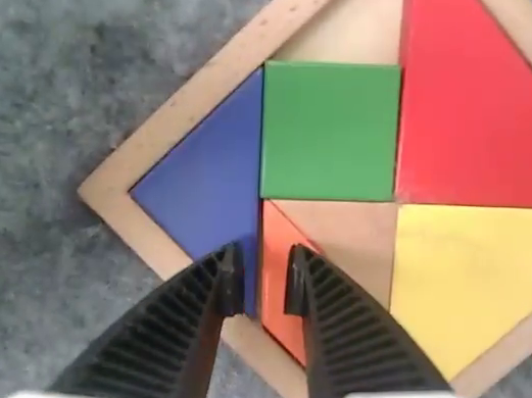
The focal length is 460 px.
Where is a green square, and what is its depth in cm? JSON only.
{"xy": [331, 129], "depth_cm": 12.4}
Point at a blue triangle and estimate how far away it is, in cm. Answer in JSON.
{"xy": [213, 187], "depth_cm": 12.7}
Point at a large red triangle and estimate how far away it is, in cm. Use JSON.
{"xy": [484, 114], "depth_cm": 12.3}
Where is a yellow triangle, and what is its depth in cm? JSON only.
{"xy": [484, 267], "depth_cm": 12.9}
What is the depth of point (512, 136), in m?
0.12
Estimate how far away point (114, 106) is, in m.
0.13
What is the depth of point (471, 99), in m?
0.12
